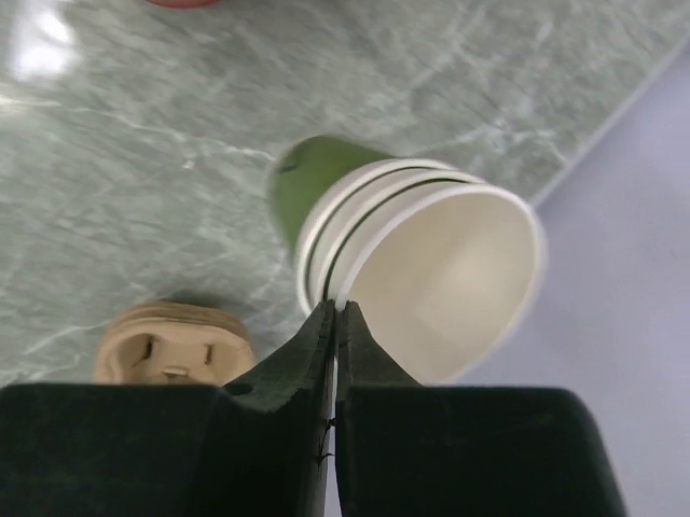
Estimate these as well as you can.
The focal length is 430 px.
How distant is the surface at x=30, y=303 from the surface at x=529, y=315?
A) 418 mm
B) 877 mm
-> A
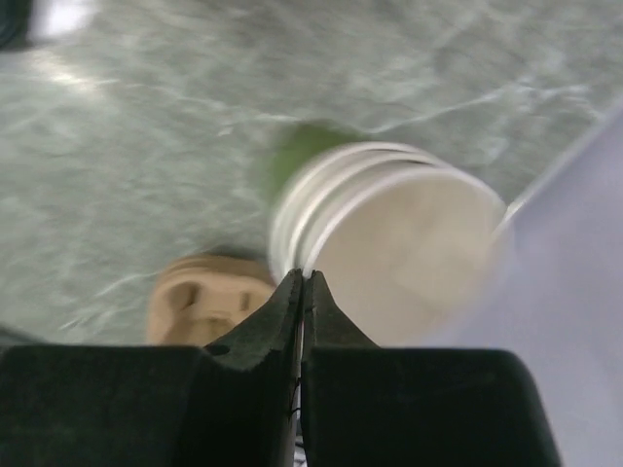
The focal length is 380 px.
How distant is the surface at x=558, y=384 from the surface at x=279, y=29?
A) 193 mm
B) 354 mm
C) 105 mm
D) 57 mm
-> B
